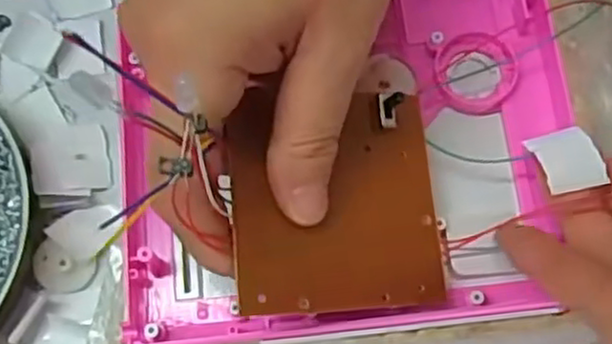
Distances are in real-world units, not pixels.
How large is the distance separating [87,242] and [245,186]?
3.64 inches

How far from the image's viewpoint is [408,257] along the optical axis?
23.6 centimetres

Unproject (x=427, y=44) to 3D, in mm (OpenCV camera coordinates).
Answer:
(47, -49, 276)

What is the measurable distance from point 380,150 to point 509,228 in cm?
5.0

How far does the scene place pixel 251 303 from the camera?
214 millimetres

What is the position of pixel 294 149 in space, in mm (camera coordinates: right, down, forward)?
(-3, -7, 211)

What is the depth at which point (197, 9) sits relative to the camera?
0.183 metres

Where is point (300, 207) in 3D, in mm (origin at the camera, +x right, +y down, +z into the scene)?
(-2, 11, 218)

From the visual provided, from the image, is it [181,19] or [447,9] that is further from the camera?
[447,9]

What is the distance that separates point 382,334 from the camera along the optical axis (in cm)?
23.5

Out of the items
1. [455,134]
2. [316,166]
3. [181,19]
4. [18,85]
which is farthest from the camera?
[18,85]

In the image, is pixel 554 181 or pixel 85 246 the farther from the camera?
pixel 85 246

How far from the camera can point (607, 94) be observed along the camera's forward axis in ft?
0.879

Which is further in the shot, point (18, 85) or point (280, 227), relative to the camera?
point (18, 85)

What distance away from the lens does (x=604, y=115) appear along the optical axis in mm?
267

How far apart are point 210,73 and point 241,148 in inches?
1.49

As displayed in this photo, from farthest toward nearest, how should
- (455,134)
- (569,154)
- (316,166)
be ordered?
(455,134) > (569,154) > (316,166)

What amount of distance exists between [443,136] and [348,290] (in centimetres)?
7.7

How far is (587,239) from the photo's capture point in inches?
8.61

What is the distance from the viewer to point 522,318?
234 millimetres

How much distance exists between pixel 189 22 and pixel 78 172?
0.132 m

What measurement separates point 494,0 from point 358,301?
136 mm

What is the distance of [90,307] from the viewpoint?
277mm
